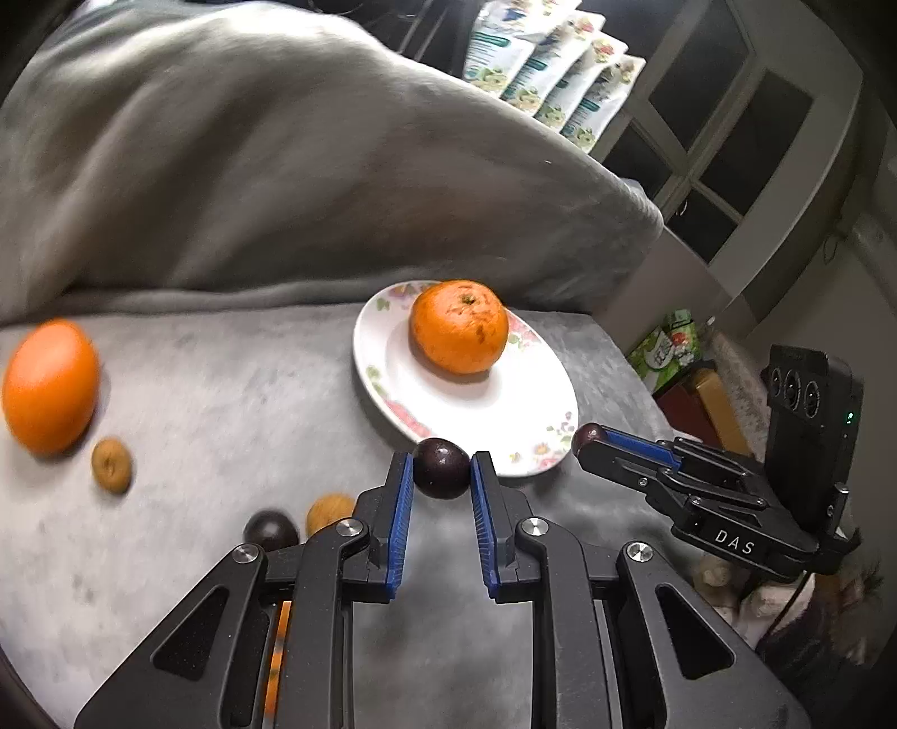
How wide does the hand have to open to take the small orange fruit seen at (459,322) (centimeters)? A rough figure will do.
about 7cm
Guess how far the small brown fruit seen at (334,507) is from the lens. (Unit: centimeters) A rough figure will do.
about 15cm
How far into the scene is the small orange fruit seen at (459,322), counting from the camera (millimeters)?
about 227mm
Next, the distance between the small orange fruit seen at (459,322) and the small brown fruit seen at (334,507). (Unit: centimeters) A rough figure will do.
about 14cm
